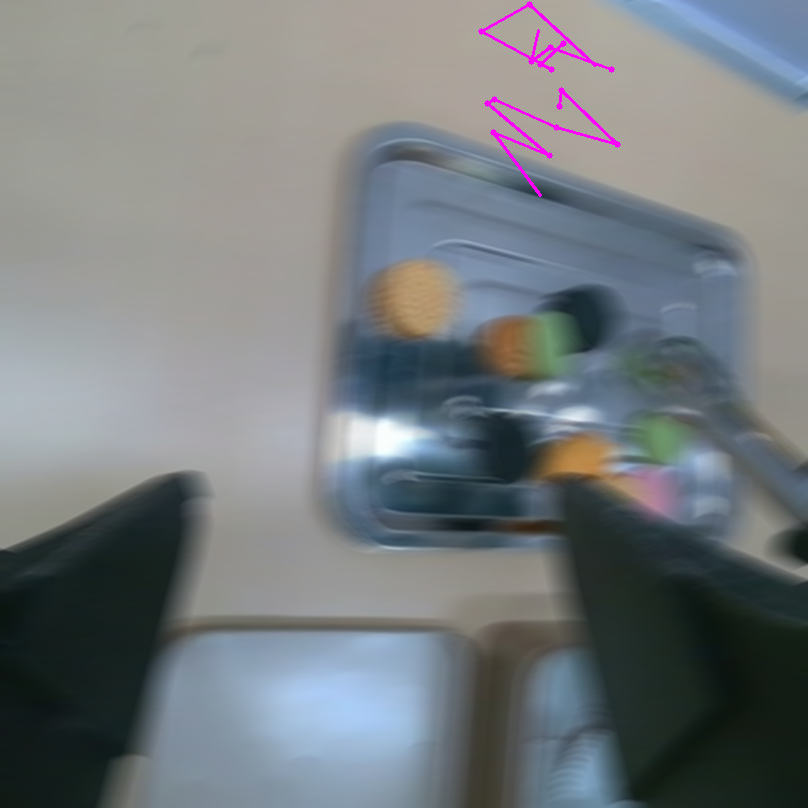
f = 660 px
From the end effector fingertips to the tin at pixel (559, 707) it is 0.333 m.
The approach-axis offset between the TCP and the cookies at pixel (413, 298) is 0.220 m.
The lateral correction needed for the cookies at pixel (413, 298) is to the right.
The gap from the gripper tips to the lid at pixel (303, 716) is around 0.265 m.
